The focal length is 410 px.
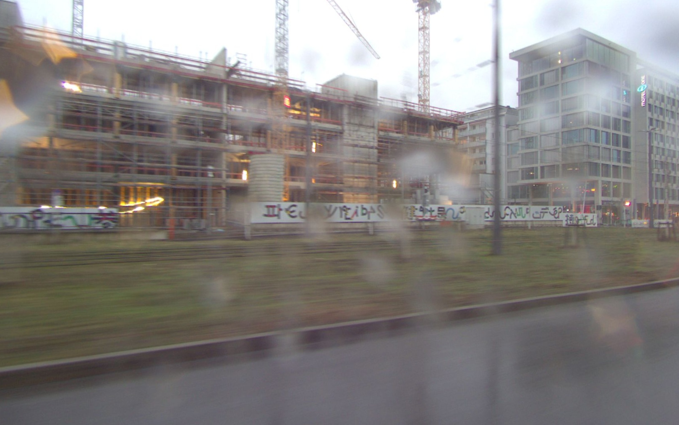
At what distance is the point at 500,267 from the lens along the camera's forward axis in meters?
10.6

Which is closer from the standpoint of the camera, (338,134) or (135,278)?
(135,278)

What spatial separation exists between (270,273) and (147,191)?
41776 millimetres

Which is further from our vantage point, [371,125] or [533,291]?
[371,125]

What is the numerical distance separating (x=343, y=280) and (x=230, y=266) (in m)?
4.59

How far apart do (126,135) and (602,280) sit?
42311 mm

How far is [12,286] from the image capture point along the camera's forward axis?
25.1 feet

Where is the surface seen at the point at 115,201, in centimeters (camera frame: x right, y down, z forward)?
(-2203, -101, 3991)

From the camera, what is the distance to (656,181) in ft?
80.1

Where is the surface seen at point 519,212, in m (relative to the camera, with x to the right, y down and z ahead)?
(25.46, 0.05, 59.61)

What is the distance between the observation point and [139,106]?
41037mm

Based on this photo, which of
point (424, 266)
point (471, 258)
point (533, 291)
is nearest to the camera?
point (533, 291)

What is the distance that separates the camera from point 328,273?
9808mm

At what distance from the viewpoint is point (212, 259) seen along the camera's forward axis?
45.7 ft

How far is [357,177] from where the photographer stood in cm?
5600

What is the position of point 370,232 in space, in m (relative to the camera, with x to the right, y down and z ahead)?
(2.35, 1.44, 31.81)

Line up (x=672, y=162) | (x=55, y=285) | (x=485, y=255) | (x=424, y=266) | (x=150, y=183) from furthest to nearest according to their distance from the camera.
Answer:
(x=150, y=183), (x=672, y=162), (x=485, y=255), (x=424, y=266), (x=55, y=285)

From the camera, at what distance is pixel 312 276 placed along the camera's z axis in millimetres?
9433

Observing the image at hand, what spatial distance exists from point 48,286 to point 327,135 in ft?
167

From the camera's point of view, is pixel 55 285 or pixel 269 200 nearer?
pixel 55 285

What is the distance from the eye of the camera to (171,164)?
41.1m

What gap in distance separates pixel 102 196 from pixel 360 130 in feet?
106

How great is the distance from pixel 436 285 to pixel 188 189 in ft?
148
